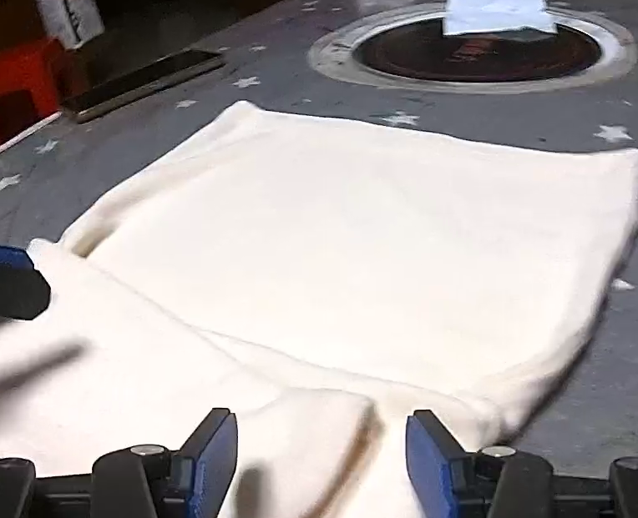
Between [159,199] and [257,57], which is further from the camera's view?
[257,57]

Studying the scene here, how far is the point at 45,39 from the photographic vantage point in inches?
79.85

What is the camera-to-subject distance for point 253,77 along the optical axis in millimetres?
543

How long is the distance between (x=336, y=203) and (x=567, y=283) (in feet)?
0.425

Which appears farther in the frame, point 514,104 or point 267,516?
point 514,104

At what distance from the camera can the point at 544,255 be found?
25.7cm

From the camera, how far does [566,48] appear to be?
51.7 cm

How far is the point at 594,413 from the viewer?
19.3cm

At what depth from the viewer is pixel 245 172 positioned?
36.5 centimetres

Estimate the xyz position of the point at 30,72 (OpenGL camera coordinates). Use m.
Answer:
(-0.962, 0.629, -1.851)

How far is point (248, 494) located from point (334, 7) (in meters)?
0.698

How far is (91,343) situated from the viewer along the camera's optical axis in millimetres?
234

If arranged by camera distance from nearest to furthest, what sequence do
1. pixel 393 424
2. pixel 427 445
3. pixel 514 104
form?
pixel 427 445 → pixel 393 424 → pixel 514 104

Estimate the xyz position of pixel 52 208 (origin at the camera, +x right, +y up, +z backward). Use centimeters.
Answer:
(-17.7, 3.4, -38.4)

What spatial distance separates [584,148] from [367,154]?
0.133 m

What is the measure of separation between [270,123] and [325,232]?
143mm

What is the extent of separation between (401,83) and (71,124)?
0.972 feet

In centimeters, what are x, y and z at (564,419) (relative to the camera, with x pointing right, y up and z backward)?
(8.3, -5.4, -19.3)

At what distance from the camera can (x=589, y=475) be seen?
17.3 centimetres

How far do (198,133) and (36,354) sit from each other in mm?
225

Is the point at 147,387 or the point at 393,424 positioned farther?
the point at 147,387

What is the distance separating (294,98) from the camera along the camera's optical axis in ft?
1.570

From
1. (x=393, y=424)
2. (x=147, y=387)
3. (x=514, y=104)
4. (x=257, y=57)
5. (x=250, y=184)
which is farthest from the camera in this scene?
(x=257, y=57)
